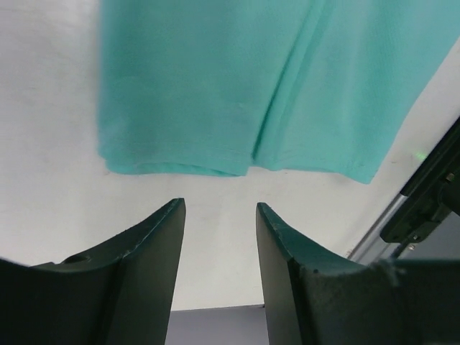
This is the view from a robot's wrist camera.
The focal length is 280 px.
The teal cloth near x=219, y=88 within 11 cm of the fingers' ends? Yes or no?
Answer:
Yes
